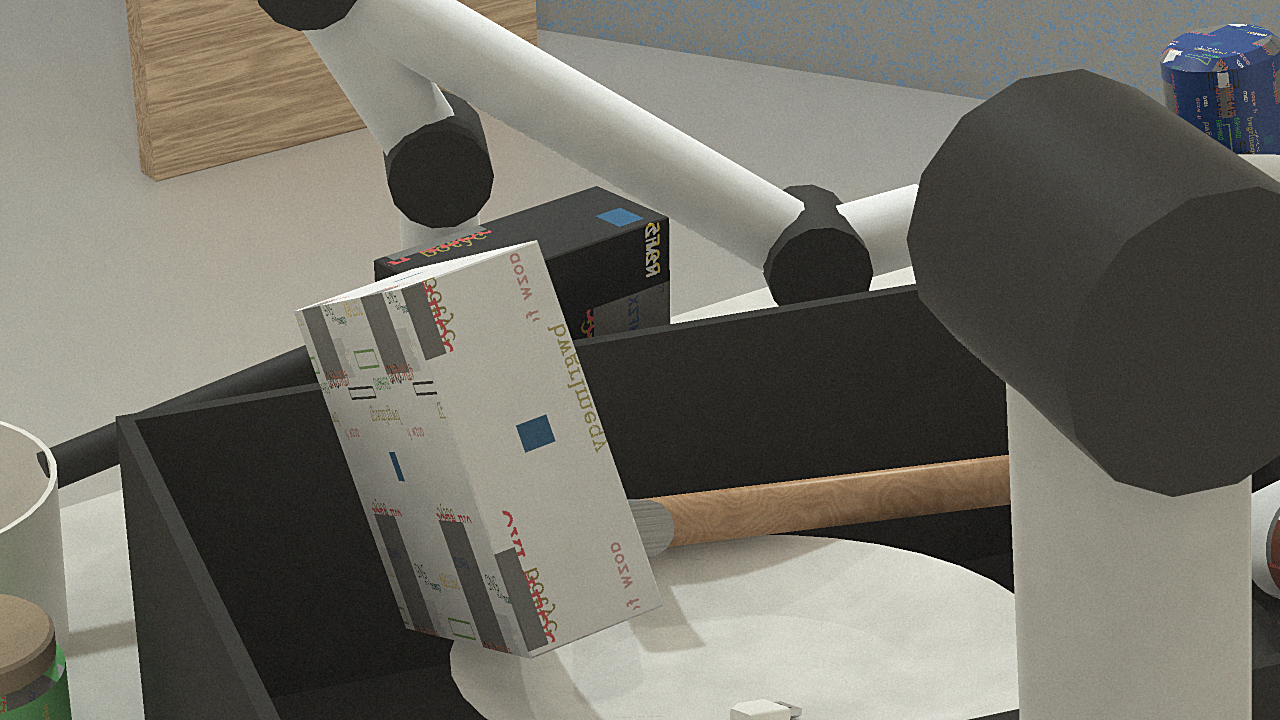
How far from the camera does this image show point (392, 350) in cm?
126.7

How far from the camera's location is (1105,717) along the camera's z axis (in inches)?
36.06

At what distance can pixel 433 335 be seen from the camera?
1.221 metres

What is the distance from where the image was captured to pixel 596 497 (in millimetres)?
1240

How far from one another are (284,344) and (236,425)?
2273 mm

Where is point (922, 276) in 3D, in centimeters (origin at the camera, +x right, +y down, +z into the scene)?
(8.4, -2.5, 91.3)

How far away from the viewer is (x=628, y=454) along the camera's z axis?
5.154 ft

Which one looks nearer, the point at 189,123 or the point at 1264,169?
the point at 1264,169

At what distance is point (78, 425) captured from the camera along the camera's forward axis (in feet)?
11.665

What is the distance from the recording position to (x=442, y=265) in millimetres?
1336

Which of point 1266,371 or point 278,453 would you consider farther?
point 278,453

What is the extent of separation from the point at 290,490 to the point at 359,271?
2445mm

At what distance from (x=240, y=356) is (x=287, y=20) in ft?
6.778

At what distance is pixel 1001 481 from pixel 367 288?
0.343m

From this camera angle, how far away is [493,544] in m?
1.226

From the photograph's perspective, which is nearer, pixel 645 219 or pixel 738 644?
pixel 738 644

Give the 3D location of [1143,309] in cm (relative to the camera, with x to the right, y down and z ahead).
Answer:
(13.6, -1.4, 83.0)
